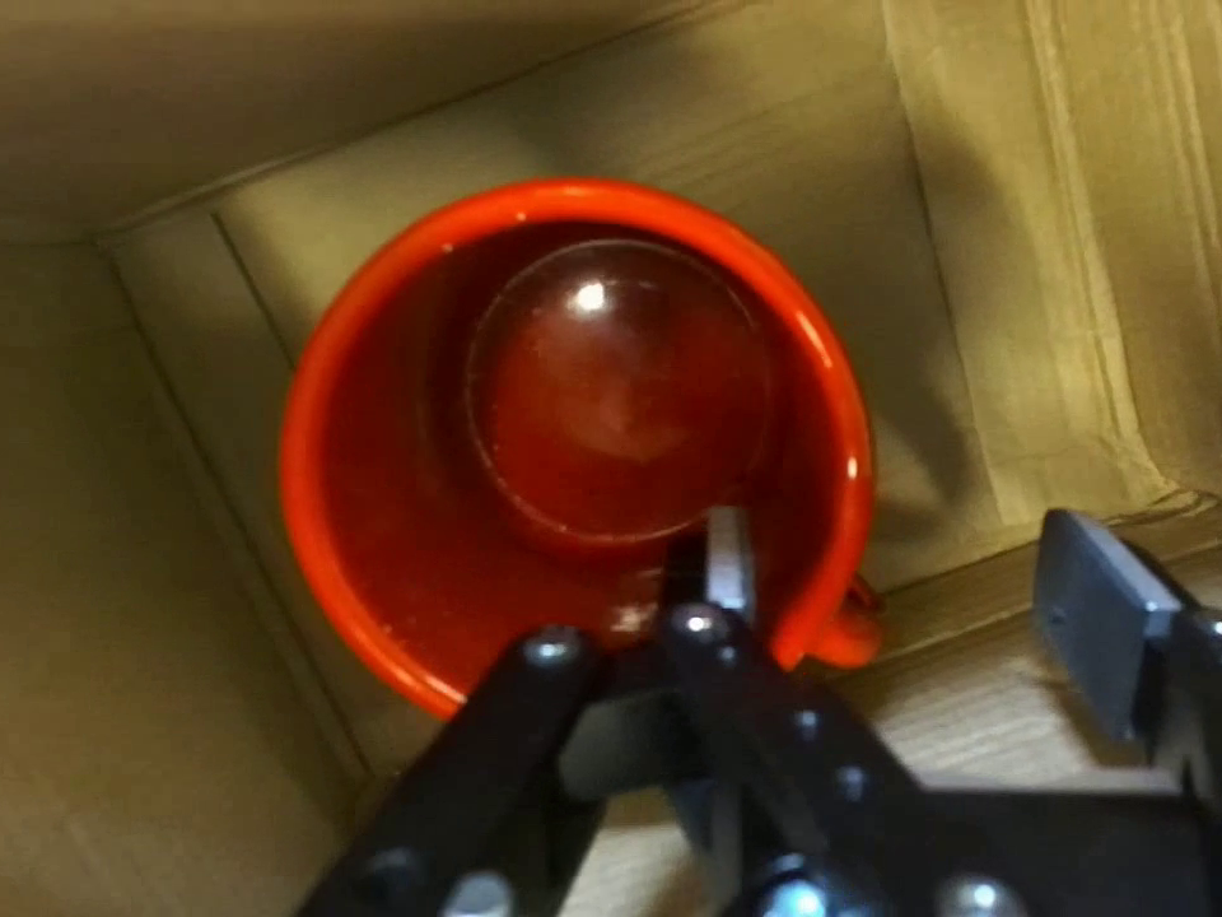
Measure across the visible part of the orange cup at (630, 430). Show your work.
Physical size ≈ 9.6 cm
Opposite edges: (280, 475), (862, 402)
Size in pixels = √((862 − 280)² + (475 − 402)²) = 587 px
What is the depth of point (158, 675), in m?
0.193
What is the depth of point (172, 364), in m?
0.228
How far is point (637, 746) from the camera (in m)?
0.115
